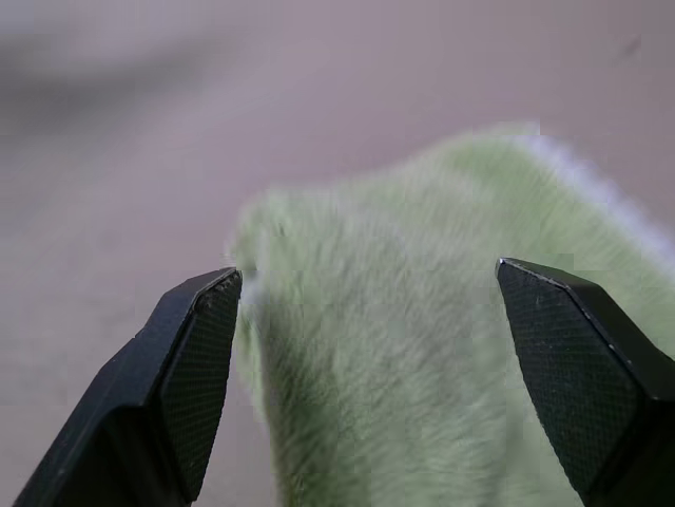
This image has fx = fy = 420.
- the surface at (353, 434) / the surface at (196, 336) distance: 0.045m.
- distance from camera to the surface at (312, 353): 0.100m.
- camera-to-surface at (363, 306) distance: 0.105m.
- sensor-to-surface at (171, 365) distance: 0.063m.
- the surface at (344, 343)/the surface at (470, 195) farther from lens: The surface at (470, 195).
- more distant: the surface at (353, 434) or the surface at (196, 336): The surface at (353, 434).
